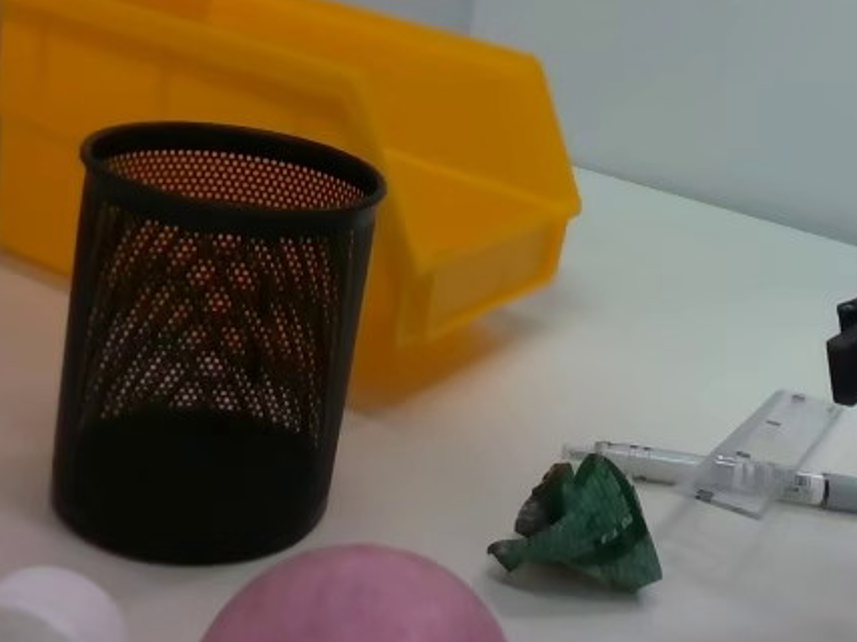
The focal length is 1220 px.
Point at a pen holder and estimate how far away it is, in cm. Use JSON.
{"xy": [225, 237], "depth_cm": 31.0}
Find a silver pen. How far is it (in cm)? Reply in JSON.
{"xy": [849, 494], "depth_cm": 43.8}
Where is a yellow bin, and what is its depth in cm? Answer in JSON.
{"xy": [105, 47], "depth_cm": 46.4}
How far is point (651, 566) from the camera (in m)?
0.36
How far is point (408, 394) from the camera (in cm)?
46.2
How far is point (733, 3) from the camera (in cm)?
83.8
